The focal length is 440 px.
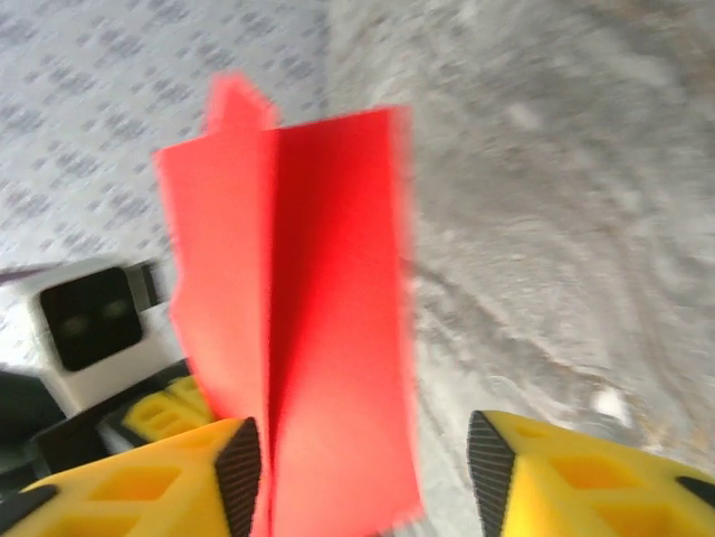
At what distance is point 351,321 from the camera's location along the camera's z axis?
10.4 centimetres

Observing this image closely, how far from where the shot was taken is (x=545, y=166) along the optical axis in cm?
26.2

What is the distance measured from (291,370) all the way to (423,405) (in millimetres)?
321

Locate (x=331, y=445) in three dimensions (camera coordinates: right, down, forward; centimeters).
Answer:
(-0.8, 4.8, 11.9)

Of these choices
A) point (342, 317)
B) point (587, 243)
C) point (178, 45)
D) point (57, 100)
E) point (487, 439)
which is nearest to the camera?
point (487, 439)

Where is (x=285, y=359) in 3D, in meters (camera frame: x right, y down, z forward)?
(-0.020, 0.025, 0.120)

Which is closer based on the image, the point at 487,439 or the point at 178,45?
the point at 487,439

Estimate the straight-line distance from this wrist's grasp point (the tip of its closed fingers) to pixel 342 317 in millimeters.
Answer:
27

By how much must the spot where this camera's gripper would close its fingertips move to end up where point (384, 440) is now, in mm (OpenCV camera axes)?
(5, 7, 15)

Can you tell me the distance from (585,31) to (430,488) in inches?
15.01

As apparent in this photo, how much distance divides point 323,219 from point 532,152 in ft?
0.71

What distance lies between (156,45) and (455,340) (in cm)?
59.5

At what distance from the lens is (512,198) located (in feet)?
0.96

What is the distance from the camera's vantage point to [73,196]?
618 mm

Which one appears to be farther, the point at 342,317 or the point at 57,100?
the point at 57,100

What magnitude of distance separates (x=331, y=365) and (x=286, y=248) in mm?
32

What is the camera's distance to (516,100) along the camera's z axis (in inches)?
11.16

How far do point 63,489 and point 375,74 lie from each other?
49.8cm

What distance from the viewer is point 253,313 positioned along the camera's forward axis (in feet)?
0.40

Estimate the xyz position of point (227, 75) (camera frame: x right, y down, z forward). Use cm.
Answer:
(-20.1, -29.5, 66.3)

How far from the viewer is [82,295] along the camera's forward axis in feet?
0.62

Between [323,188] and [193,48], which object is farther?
[193,48]

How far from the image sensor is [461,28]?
335 mm

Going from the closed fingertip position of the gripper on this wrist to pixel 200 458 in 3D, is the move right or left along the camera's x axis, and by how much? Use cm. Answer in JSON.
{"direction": "left", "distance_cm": 2.7}

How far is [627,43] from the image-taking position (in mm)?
211

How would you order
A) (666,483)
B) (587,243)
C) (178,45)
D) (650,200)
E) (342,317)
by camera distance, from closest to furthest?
1. (666,483)
2. (342,317)
3. (650,200)
4. (587,243)
5. (178,45)

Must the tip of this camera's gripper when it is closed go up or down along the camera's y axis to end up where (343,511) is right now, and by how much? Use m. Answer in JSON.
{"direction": "down", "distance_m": 0.034}
